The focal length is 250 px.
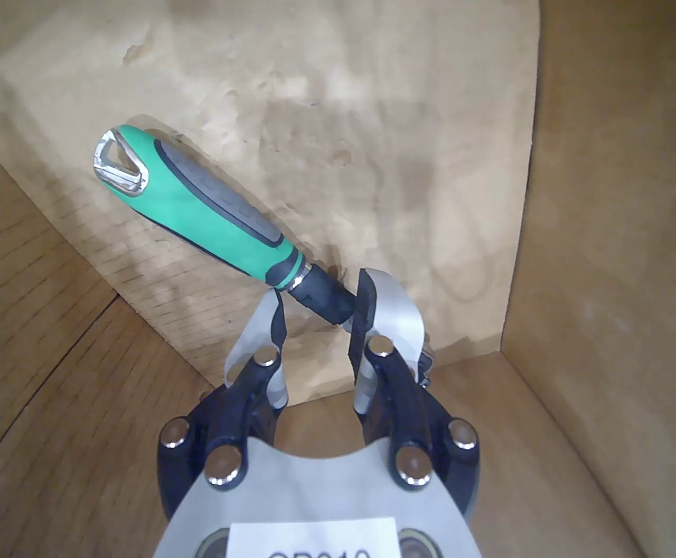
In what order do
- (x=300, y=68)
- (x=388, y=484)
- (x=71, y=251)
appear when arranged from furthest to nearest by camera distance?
1. (x=71, y=251)
2. (x=300, y=68)
3. (x=388, y=484)

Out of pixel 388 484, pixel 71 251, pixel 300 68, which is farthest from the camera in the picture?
pixel 71 251

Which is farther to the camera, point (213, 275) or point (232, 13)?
point (213, 275)

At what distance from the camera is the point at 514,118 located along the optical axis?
0.106m

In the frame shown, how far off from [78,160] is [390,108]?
0.127 meters

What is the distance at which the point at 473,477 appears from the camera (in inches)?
2.45

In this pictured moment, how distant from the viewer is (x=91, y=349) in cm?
11.8

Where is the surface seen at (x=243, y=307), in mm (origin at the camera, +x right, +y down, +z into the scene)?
(-50, 17, 151)

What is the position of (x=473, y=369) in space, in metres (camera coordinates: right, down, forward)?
(0.113, 0.070, 0.196)

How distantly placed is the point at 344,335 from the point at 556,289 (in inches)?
4.90

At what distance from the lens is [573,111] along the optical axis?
9.3 cm

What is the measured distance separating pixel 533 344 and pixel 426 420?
144 millimetres

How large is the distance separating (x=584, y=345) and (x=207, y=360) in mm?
221

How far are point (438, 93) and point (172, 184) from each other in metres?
0.107

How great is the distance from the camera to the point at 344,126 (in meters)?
0.099

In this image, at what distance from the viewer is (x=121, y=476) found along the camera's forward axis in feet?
0.369

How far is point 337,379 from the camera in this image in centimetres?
20.1

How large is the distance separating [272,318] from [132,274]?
0.089 meters

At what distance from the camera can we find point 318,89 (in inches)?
3.61

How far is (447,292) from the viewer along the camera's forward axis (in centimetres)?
15.9

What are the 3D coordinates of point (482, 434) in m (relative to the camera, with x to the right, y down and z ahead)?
(0.102, 0.102, 0.164)

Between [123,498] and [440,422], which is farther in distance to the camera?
[123,498]
